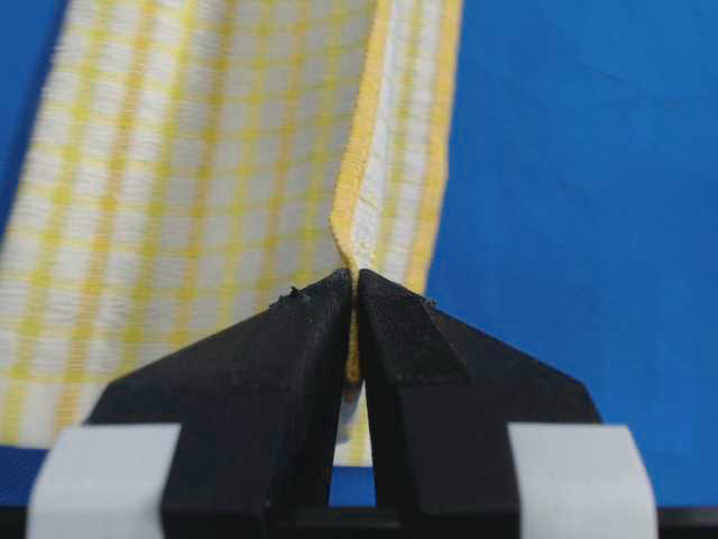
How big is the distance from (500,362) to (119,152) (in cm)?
16.2

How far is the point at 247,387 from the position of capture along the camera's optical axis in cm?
7.8

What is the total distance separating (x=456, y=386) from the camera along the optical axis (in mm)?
78

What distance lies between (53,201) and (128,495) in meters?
0.16

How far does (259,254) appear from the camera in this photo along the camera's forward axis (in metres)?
0.22

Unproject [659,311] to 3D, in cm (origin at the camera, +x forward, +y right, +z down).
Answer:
(27.7, 12.2, 1.8)

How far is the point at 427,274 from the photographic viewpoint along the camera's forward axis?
25.0 centimetres

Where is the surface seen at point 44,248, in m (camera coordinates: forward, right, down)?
(0.201, -0.085, -0.005)

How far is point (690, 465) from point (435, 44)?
0.605ft

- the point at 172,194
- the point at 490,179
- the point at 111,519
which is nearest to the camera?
the point at 111,519

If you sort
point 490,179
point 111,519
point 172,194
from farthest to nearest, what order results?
point 490,179 > point 172,194 > point 111,519

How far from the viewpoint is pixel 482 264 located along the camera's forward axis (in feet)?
0.85

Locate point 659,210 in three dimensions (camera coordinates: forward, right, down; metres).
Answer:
(0.290, 0.127, -0.022)

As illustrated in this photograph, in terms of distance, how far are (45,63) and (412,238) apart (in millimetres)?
132

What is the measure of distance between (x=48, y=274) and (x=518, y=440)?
16.5 cm

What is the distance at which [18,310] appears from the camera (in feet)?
0.64

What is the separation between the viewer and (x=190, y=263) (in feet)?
0.71

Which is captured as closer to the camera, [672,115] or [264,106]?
[264,106]

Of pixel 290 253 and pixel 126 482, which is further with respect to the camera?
pixel 290 253

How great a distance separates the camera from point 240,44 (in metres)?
0.24

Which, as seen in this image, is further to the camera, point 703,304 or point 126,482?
point 703,304

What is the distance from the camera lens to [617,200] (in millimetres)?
284

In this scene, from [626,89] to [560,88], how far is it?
33 millimetres
